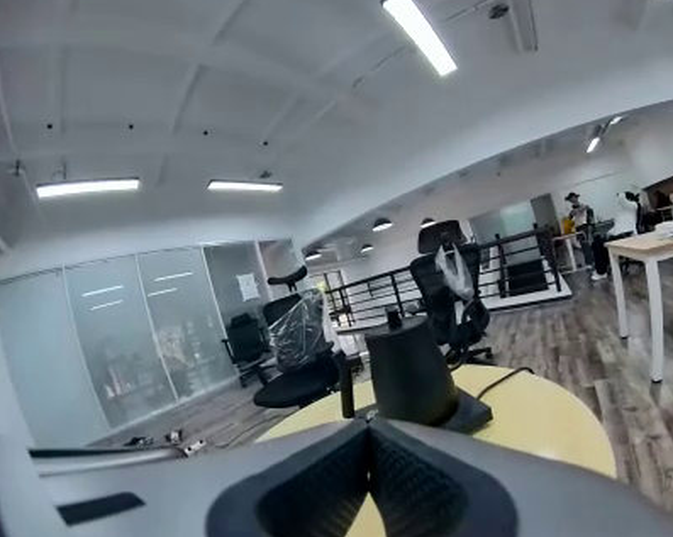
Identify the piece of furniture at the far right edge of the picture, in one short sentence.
It is a table with a light wooden top and white legs.
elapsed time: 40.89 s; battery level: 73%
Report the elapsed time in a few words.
40.89 s
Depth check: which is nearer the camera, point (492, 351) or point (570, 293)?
I'd say point (492, 351).
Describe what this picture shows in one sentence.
A tilted wide-angle view from a gripper shows a bright office with glass partitions, black office chairs, a railing, people in the background and a dark tapered object on a round yellow table.
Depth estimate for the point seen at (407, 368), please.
I'd say 0.34 m.
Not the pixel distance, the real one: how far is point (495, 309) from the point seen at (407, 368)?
Close to 3.79 m.
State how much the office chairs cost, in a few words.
Can't tell from the photo.
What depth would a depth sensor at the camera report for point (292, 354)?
1.87 m from the camera.
